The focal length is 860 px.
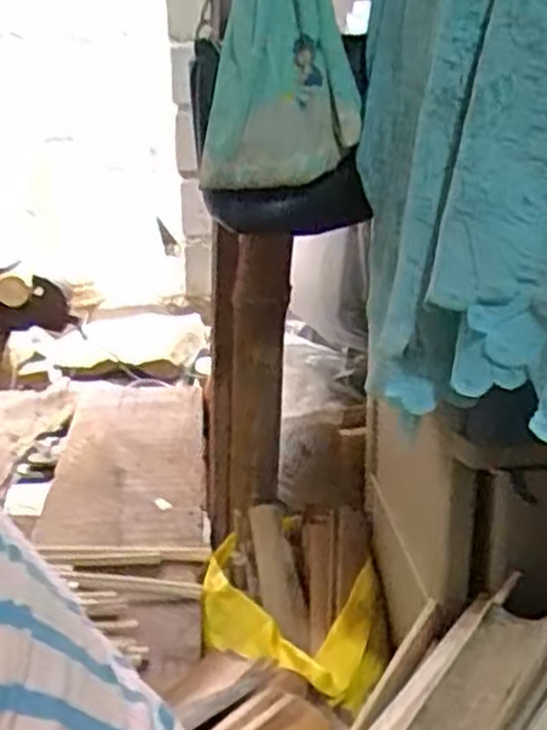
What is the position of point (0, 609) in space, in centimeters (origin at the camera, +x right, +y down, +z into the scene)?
(-7.5, 6.7, 24.1)

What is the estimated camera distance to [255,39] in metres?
0.837

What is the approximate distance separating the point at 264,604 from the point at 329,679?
0.167m

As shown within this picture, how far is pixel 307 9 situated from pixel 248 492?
61.3cm

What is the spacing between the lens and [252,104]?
2.796 feet

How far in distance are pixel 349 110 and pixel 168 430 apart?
829 mm

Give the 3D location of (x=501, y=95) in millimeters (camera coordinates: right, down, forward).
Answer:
(157, -186, 586)

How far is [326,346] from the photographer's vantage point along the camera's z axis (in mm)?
1275

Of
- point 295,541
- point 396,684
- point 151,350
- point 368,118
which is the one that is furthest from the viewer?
point 151,350

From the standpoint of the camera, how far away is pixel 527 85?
57.4 cm

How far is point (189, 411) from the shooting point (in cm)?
160.9

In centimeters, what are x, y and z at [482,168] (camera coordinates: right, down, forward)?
(14.5, -13.6, 59.2)

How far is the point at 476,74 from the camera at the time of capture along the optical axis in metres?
0.604

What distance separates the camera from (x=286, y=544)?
3.810ft

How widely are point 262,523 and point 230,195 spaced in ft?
1.551

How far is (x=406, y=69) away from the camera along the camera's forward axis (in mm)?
760

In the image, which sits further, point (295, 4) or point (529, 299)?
point (295, 4)

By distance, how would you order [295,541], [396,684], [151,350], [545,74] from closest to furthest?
[545,74] → [396,684] → [295,541] → [151,350]

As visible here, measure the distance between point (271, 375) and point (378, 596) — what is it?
1.051 ft

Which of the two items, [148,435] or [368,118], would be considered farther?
[148,435]

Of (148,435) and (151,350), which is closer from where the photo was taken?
(148,435)

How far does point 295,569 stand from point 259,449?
166mm

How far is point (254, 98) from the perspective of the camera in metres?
0.853
